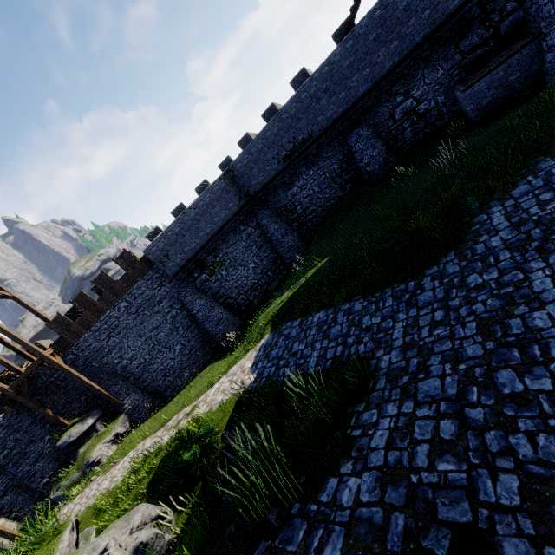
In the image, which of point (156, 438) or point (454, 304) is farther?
point (156, 438)

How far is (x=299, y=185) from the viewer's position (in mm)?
19469

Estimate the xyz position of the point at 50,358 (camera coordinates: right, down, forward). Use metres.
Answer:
(-14.56, 5.20, 17.81)

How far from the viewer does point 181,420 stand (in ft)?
38.6

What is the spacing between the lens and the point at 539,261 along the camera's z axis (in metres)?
5.34

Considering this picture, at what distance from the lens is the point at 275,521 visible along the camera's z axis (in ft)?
12.6

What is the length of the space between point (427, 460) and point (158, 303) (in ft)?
65.2

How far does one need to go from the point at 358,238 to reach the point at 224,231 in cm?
1122

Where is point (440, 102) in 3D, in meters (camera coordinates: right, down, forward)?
(8.55, -9.19, 14.59)

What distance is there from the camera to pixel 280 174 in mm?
19047

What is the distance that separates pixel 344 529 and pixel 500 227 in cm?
719

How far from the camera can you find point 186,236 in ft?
65.0

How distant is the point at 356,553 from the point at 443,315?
459 centimetres

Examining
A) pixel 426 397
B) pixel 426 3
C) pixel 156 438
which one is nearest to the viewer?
pixel 426 397

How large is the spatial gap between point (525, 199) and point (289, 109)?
1344 cm

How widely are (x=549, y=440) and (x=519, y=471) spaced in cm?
53

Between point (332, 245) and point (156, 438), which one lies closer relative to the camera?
point (156, 438)

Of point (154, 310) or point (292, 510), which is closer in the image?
point (292, 510)

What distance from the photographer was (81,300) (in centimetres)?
1889

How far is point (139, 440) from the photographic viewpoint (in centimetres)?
1548

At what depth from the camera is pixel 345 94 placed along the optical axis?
1512cm

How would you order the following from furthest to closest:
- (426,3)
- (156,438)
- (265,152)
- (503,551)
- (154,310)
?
1. (154,310)
2. (265,152)
3. (426,3)
4. (156,438)
5. (503,551)

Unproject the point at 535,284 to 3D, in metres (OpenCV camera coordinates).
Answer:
(4.69, 0.12, 5.05)
